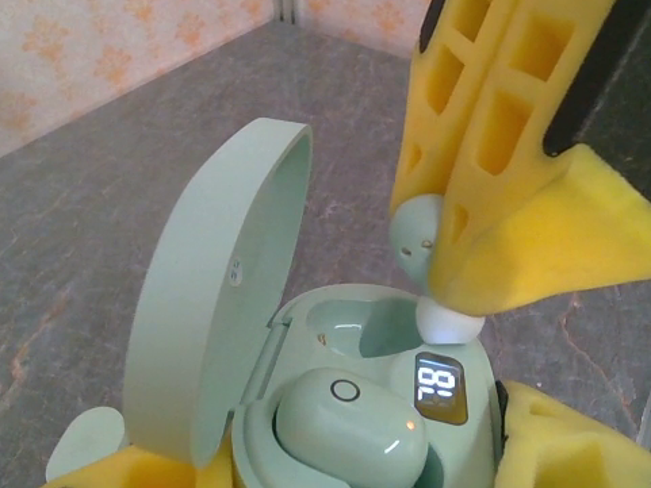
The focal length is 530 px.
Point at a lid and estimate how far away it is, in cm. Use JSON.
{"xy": [217, 276], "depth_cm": 5.3}
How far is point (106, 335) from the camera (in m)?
0.439
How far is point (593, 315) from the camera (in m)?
0.468
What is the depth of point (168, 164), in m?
0.612
